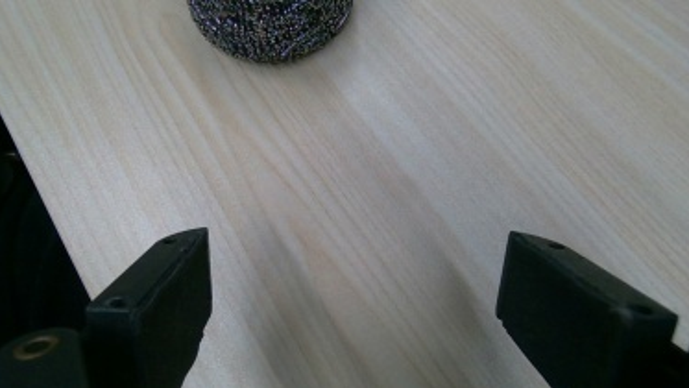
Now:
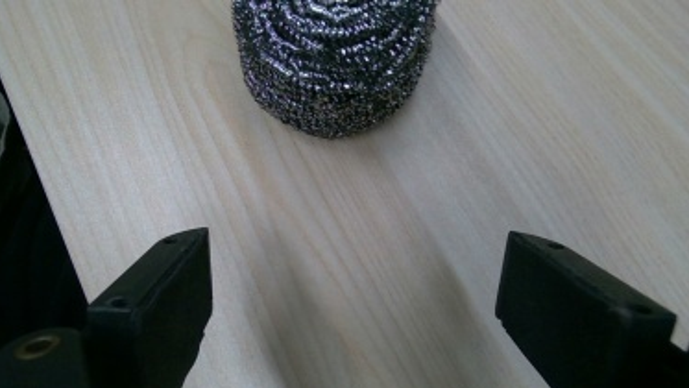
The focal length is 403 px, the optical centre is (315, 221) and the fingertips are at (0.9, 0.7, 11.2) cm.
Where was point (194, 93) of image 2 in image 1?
[151, 42]
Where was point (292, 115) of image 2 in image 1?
[237, 39]
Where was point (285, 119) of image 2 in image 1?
[233, 49]
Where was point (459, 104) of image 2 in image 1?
[394, 23]
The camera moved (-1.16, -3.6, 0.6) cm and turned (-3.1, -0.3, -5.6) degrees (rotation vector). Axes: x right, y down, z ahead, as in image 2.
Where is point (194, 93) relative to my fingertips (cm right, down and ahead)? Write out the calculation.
Same point in image 1: (151, 42)
Lens distortion: small
Without the rotation = (151, 42) rotated by (3.1, 0.3, 5.6) degrees = (169, 0)
Disparity in y = 0 − 93 = -93 px
Pixels from centre = 0 − 221 = -221 px
Depth = (focal length × move down − pixels from centre × move ahead) / disparity = (403 × (-3.6) − (-221) × 0.6) / (-93) = (-1450.8 − (-132.6)) / (-93) = -1318.2 / (-93) = 14.2 cm
Right of the camera = (x − centre x) × depth / focal length = (194 − 315) × 14.2 / 403 = -4.3 cm
Down from the camera = (y − centre y) × depth / focal length = (93 − 221) × 14.2 / 403 = -4.5 cm
From the fingertips = (right, down, depth) − fingertips = (-4.3, -4.5, 14.2) − (0.9, 0.7, 11.2) = (-5.2, -5.2, 3.0) cm
If I closed now, would that point be between the fingertips? no
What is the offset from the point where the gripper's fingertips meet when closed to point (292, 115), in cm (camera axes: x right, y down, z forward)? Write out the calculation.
Same point in image 1: (237, 39)
Lens distortion: small
Without the rotation = (237, 39) rotated by (3.1, 0.3, 5.6) degrees = (257, 5)
Disparity in y = 5 − 115 = -110 px
Pixels from centre = 5 − 221 = -216 px
Depth = (focal length × move down − pixels from centre × move ahead) / disparity = (403 × (-3.6) − (-216) × 0.6) / (-110) = (-1450.8 − (-129.6)) / (-110) = -1321.2 / (-110) = 12.0 cm
Right of the camera = (x − centre x) × depth / focal length = (292 − 315) × 12.0 / 403 = -0.7 cm
Down from the camera = (y − centre y) × depth / focal length = (115 − 221) × 12.0 / 403 = -3.2 cm
From the fingertips = (right, down, depth) − fingertips = (-0.7, -3.2, 12.0) − (0.9, 0.7, 11.2) = (-1.6, -3.9, 0.8) cm
If I closed now, would that point be between the fingertips? no
